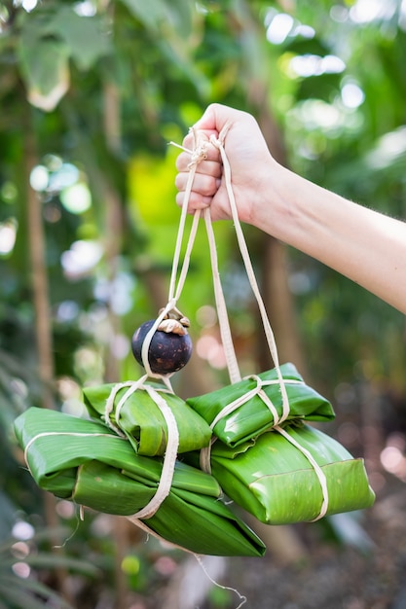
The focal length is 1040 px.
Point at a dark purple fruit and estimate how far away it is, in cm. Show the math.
Location: (163, 348)
Edges: (132, 339), (189, 358)
Size in pixels = √((189 - 132)² + (358 - 339)²) = 60 px
Real size ≈ 5.8 cm
Depth = focal length · real size / size in pixels = 1040 · 5.8 / 60 = 100.5 cm
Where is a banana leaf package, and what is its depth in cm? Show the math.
Location: (129, 483)
Edges: (15, 425), (264, 550)
Size in pixels = √((264 - 15)² + (550 - 425)²) = 279 px
Real size ≈ 26.2 cm
Depth = focal length · real size / size in pixels = 1040 · 26.2 / 279 = 97.7 cm
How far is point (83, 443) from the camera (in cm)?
96.4
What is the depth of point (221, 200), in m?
1.117
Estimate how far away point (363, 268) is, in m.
1.041
